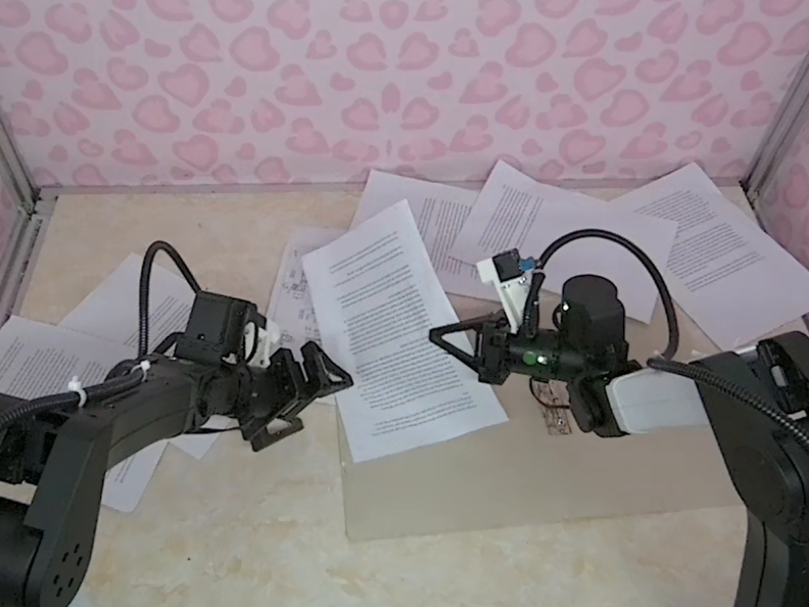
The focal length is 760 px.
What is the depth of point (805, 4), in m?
1.025
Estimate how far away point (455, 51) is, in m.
1.082
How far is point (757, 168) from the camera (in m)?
1.223
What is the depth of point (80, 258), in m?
1.171
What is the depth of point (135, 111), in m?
1.157
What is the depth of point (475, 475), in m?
0.934
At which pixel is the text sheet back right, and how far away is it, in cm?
(733, 278), 111.4 cm
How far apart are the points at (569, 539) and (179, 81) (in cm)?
80.0
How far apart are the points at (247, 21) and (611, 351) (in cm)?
63.7
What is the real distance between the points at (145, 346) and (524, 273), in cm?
42.7
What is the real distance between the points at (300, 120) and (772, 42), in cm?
68.3
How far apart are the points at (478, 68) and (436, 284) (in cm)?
37.1
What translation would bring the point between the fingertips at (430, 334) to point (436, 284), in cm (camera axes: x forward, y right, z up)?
-1.8, 0.5, 6.2
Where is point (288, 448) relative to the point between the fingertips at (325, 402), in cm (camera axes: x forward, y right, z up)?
1.2, -4.6, -5.9
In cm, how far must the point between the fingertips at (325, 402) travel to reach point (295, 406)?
9.9
